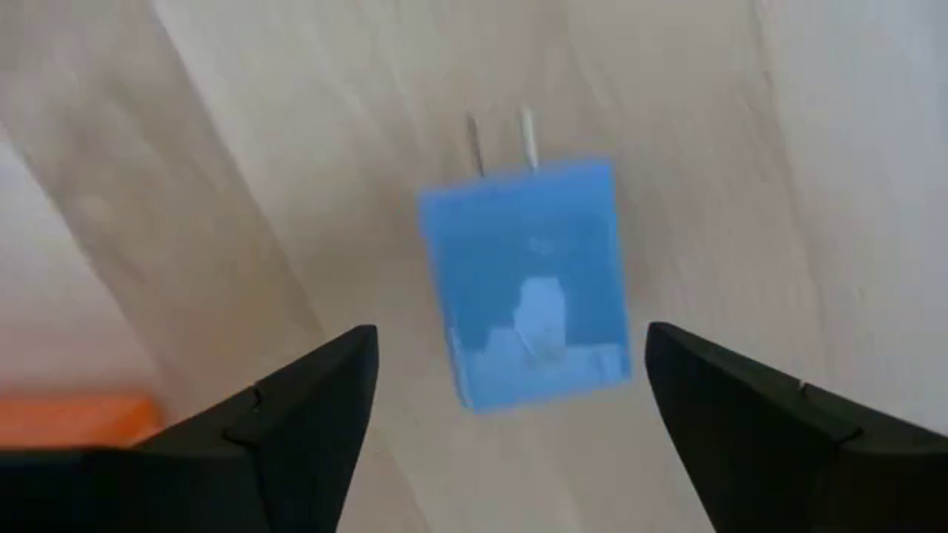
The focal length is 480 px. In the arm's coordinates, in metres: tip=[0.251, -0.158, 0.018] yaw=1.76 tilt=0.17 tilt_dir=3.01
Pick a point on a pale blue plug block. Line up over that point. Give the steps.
Pale blue plug block: at (532, 282)
Going straight down, the gripper lands at: (513, 331)
Error right in the image ≈ 0.004 m
Error up in the image ≈ 0.012 m
Image right, in the arm's axes = (cos(yaw), sin(yaw)) = (cos(1.76), sin(1.76)) = (-0.188, 0.982)
Image up, in the arm's axes = (-sin(yaw), cos(yaw)) = (-0.982, -0.188)
Move = error right × image right + error up × image up = 0.004 × (-0.188, 0.982) + 0.012 × (-0.982, -0.188) = (-0.013, 0.002) m
Target = tip + move = (0.251, -0.158) + (-0.013, 0.002) = (0.238, -0.156) m
Distance to move = √((-0.013)² + 0.002²) = 0.013 m
Lined up before moving (within 0.02 m)? 0.013 < 0.02, so yes
